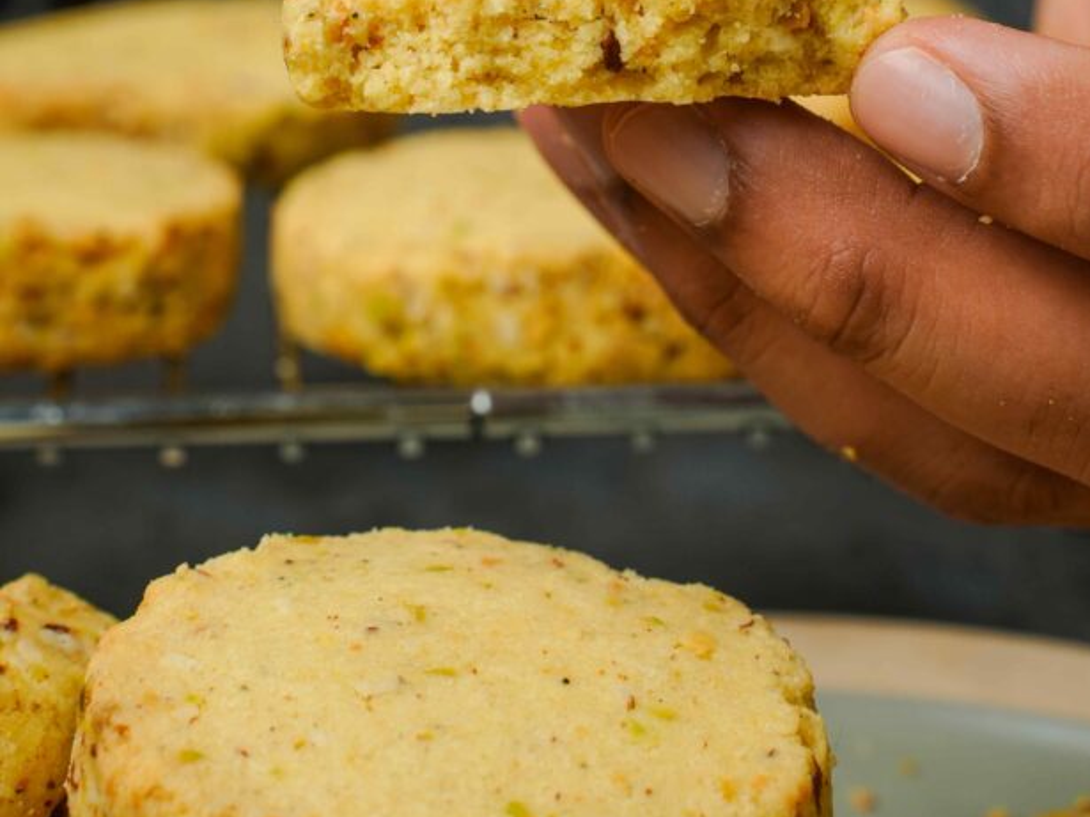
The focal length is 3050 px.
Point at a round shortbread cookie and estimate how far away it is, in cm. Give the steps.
Position in the image: (470, 272)
Endpoints: (275, 217), (729, 362)
Apparent size = sqrt((729 - 275)^2 + (362 - 217)^2) = 477 px
True size: about 5.3 cm
Distance = focal length * true size / apparent size = 3050 * 5.3 / 477 = 33.9 cm
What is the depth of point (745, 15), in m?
0.245
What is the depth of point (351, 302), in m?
0.342
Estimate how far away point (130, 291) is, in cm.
34.4
